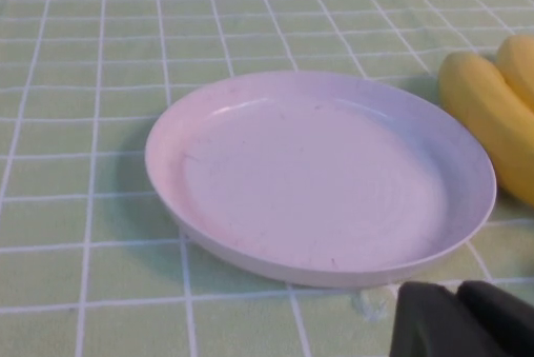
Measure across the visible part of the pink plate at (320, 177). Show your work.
Actual size: about 18.2 cm
Edges: (145, 157), (495, 201)
Size in pixels = sqrt((495 - 145)^2 + (201 - 157)^2) = 353 px
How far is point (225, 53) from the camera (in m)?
0.499
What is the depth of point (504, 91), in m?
0.373
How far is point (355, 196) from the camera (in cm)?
35.1
